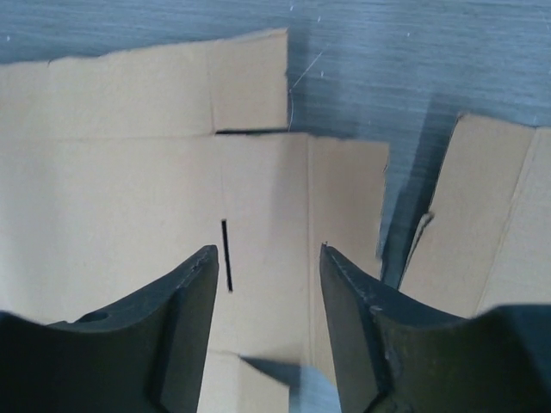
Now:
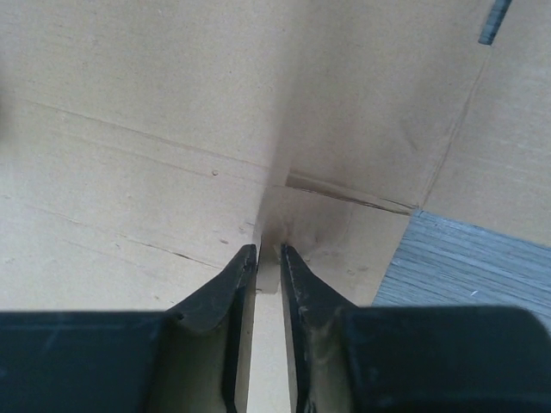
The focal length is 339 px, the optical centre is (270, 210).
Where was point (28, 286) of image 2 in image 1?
out of view
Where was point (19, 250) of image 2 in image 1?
out of view
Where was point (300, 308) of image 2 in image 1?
on the gripper
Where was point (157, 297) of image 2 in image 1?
out of view
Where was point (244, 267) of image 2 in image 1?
on the gripper
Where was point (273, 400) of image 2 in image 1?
out of view
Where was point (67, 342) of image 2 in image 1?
on the gripper
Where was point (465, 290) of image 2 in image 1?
out of view
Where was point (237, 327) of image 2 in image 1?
on the gripper
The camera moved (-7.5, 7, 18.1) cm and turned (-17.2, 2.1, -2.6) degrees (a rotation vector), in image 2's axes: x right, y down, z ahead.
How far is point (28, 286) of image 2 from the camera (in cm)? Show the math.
Same point in image 1: out of view, so can't triangulate
Depth by eye ~ 22.6 cm
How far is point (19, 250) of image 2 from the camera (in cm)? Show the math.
Same point in image 1: out of view, so can't triangulate
Depth by eye ~ 21.1 cm
